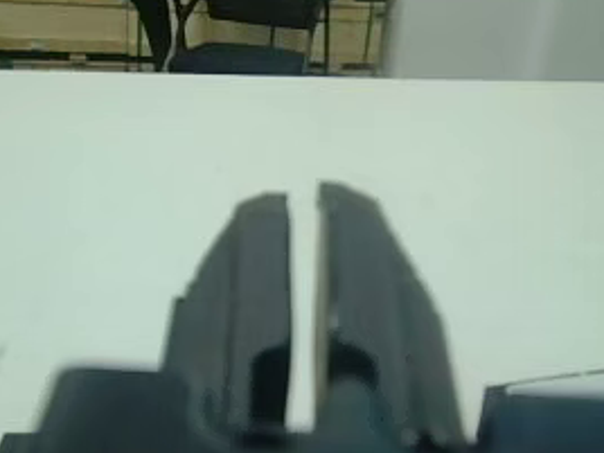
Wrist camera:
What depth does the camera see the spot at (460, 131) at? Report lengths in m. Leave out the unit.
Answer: 0.545
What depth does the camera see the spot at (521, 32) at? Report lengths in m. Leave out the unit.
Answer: 2.490
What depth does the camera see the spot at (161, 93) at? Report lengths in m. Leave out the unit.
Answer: 0.581
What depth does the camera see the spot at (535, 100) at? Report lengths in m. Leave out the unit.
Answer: 0.665
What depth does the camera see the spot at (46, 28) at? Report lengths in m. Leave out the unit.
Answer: 2.225
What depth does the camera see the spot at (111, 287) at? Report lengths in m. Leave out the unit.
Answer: 0.283
